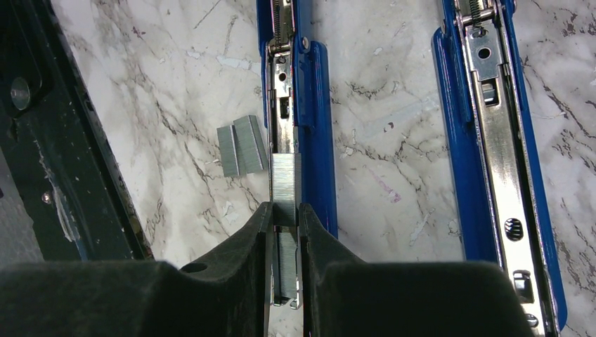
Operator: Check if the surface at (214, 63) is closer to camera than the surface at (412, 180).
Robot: No.
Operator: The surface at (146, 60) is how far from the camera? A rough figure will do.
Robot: 227mm.
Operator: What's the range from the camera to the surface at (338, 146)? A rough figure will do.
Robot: 174mm.
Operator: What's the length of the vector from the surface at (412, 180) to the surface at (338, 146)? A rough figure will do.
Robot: 44mm.
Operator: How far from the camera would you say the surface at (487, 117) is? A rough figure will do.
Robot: 121mm.
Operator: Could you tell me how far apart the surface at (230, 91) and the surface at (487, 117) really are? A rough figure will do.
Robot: 147mm.
